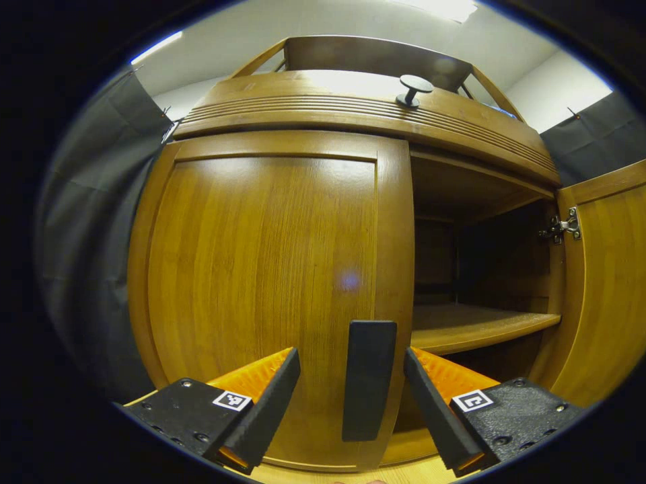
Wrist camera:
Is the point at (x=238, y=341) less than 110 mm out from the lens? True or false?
false

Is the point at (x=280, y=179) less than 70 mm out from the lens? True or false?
false

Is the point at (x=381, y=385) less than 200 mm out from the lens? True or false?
true

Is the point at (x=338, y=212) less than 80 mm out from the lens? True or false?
false

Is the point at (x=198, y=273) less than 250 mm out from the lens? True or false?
true

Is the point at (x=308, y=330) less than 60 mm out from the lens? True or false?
false

